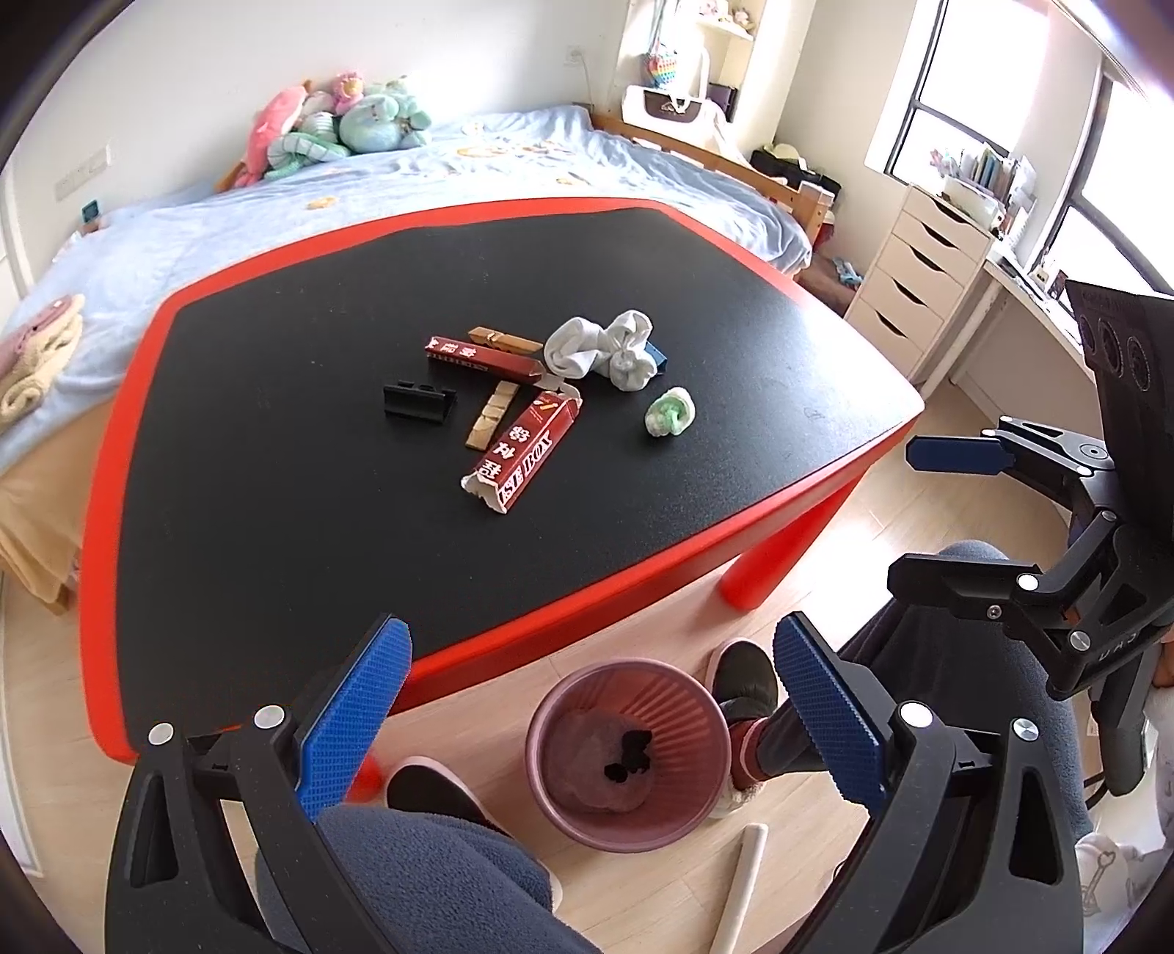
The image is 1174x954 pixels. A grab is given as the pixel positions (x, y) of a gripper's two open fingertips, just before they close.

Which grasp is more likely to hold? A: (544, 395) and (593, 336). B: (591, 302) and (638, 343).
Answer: A

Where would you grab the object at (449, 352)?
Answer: [[546, 331], [610, 403]]

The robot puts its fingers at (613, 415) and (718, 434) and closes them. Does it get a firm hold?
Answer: Yes

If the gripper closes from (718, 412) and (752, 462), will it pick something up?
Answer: No

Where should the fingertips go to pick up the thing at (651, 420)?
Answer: [[627, 417], [699, 419]]

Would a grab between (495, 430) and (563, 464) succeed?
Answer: Yes

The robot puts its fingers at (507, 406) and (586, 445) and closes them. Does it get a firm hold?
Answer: Yes

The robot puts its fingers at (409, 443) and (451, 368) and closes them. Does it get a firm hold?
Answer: Yes

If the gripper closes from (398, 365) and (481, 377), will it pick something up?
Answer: No

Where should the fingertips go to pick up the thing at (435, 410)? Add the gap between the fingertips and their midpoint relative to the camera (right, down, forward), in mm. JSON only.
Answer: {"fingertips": [[376, 398], [463, 413]], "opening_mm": 59, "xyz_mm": [-105, -55, 252]}

